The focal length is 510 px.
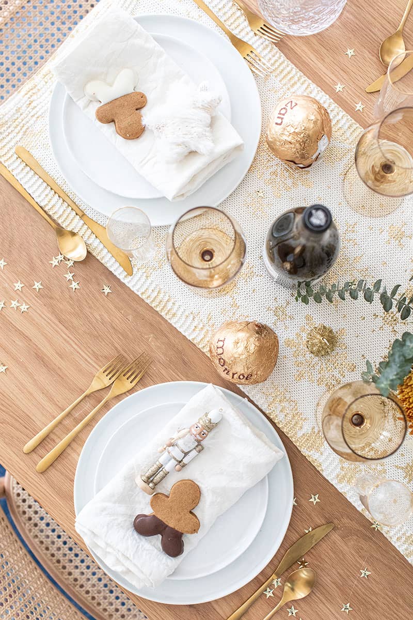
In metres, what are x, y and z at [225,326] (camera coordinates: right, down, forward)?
(0.03, 0.03, 0.86)

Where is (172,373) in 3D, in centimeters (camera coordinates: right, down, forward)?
(-6, 12, 94)

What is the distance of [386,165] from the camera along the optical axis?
82 cm

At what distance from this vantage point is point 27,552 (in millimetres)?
1173

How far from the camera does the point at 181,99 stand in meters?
0.86

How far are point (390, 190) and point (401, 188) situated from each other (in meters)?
0.02

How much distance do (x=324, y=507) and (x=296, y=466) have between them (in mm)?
89

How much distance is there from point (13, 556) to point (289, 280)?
87 cm

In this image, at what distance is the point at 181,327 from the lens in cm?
93

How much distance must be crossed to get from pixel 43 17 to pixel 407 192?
79cm

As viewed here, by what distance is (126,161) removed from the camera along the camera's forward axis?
0.92 meters

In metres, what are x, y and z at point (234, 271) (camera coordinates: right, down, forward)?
(0.04, -0.06, 0.78)

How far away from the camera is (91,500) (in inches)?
35.0

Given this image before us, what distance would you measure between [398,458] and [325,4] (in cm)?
80

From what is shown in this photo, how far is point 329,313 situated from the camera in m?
0.93

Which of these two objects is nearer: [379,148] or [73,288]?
[379,148]

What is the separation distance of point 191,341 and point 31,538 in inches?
28.1

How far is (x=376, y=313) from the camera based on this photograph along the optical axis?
92 cm

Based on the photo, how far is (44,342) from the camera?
94cm
